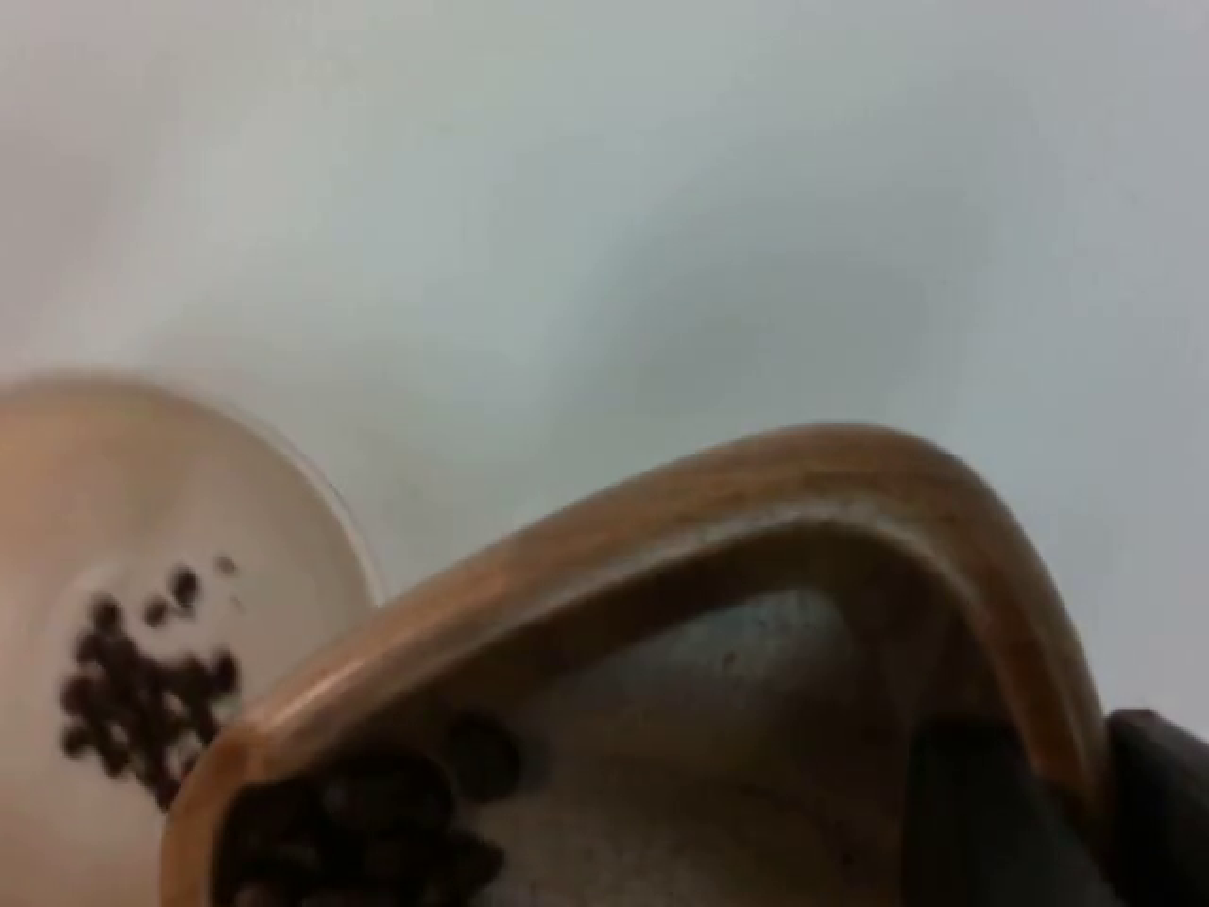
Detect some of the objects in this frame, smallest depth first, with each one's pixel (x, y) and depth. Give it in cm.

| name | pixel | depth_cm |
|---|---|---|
| dark brown bean | [382, 792] | 12.4 |
| dark brown bean | [484, 760] | 12.6 |
| dark brown bean | [410, 855] | 12.7 |
| dark brown bean | [469, 862] | 12.8 |
| dark brown bean | [165, 790] | 34.5 |
| dark brown bean | [76, 739] | 35.0 |
| dark brown bean | [223, 669] | 35.1 |
| dark brown bean | [76, 698] | 35.2 |
| dark brown bean | [89, 645] | 35.5 |
| dark brown bean | [155, 613] | 35.5 |
| dark brown bean | [104, 611] | 35.6 |
| dark brown bean | [184, 584] | 35.7 |
| beige bowl | [108, 484] | 36.3 |

